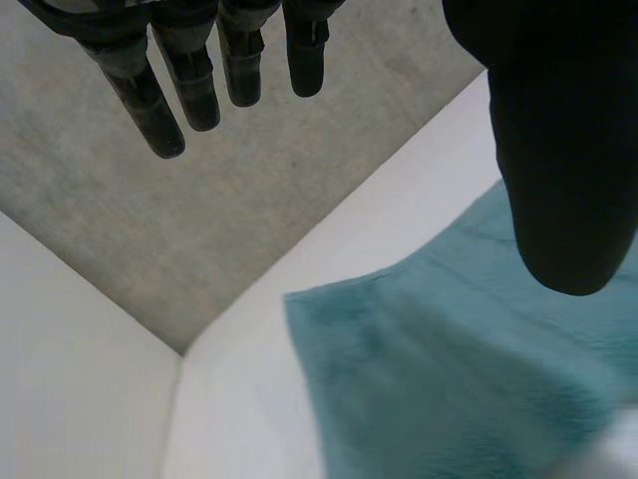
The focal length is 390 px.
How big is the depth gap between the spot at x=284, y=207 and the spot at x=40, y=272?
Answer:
My estimate is 0.136 meters.
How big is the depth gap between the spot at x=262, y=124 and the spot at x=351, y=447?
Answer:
My estimate is 0.356 meters.
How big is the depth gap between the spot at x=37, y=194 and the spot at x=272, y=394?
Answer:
My estimate is 0.195 meters.
